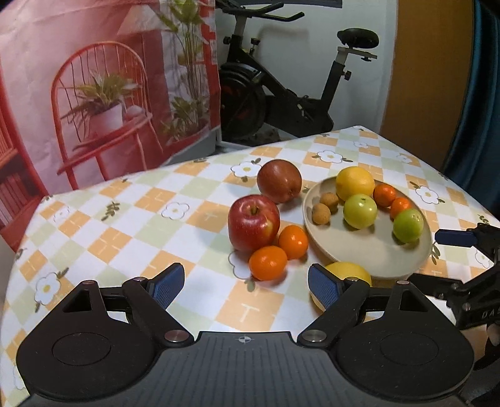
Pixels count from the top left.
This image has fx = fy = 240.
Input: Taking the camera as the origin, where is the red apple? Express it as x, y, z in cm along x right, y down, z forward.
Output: [0.9, 1.1, 24.7]
